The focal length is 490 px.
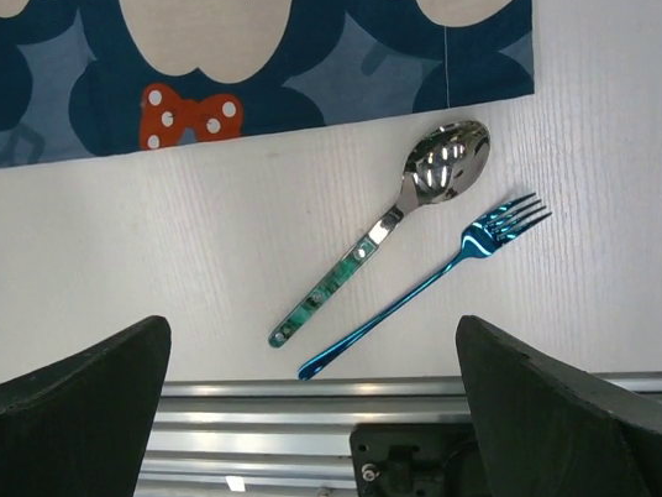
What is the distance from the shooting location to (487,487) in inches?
11.61

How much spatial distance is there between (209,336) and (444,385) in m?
0.184

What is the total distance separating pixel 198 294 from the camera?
37.2 cm

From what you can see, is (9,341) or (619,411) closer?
(619,411)

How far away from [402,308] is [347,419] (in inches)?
4.09

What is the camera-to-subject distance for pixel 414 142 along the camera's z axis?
0.307 metres

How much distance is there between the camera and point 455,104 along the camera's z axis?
0.967ft

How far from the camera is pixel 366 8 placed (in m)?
0.290

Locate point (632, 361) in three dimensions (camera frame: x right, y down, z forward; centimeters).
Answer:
(19.9, 7.5, 31.7)

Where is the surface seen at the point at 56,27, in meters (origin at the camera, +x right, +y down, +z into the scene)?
(-0.192, -0.154, 0.333)

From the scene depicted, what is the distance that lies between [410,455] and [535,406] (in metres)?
0.299

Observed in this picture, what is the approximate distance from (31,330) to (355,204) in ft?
1.027

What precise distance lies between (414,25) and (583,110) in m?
0.110

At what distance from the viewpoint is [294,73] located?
0.309m

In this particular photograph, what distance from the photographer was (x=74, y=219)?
0.376 m

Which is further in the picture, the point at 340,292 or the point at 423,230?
the point at 340,292

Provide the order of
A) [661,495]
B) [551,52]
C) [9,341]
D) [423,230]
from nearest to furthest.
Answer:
[661,495], [551,52], [423,230], [9,341]

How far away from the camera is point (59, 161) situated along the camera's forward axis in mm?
363

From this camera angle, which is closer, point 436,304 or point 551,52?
point 551,52

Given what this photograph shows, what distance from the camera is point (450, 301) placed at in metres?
0.332

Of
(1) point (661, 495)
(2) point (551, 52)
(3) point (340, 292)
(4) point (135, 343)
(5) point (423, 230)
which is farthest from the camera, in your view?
(3) point (340, 292)

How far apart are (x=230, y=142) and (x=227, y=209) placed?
0.047 meters

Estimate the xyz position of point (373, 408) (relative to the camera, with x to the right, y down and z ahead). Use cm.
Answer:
(3.2, 12.2, 36.8)
